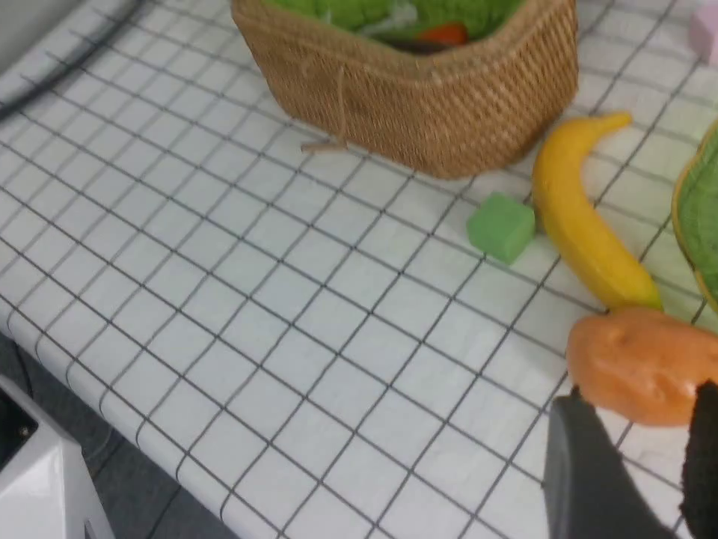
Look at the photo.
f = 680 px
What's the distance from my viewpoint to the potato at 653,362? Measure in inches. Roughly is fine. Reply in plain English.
Roughly 14 inches from the viewpoint.
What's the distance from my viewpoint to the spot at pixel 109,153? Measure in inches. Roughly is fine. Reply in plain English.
Roughly 27 inches from the viewpoint.
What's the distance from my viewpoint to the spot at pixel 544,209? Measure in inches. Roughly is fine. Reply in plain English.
Roughly 18 inches from the viewpoint.
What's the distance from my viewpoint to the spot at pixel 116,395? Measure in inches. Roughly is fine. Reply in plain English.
Roughly 21 inches from the viewpoint.
